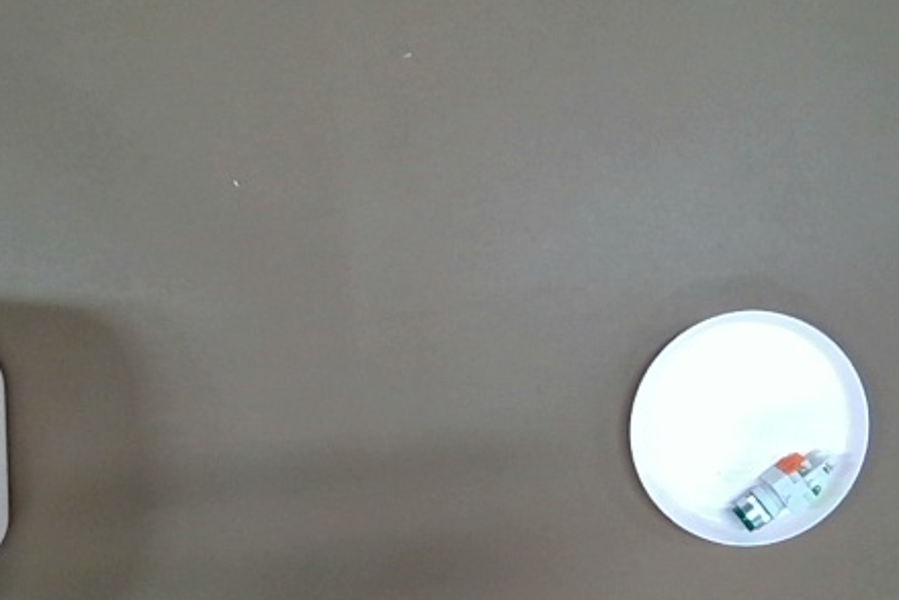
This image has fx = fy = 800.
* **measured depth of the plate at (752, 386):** 62.1 cm
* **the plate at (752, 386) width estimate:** 18.3 cm
